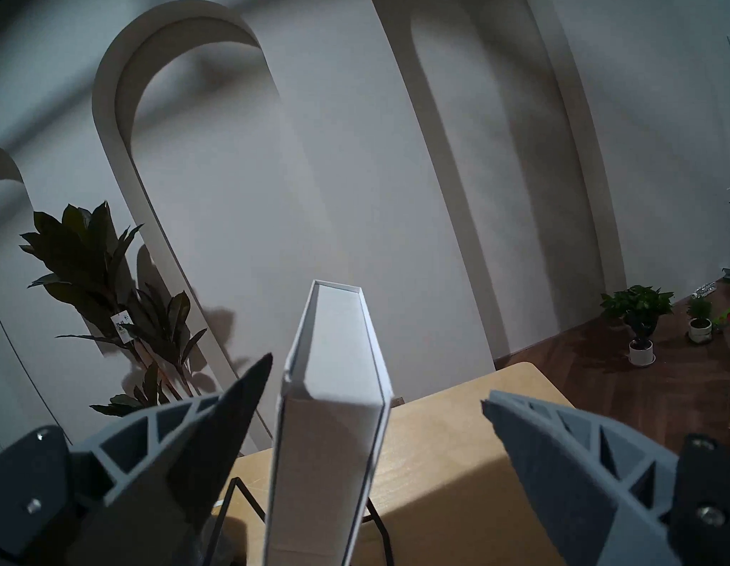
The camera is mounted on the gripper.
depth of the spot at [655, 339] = 1.46 m
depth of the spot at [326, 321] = 0.21 m
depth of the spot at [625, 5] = 1.30 m
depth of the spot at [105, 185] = 1.39 m
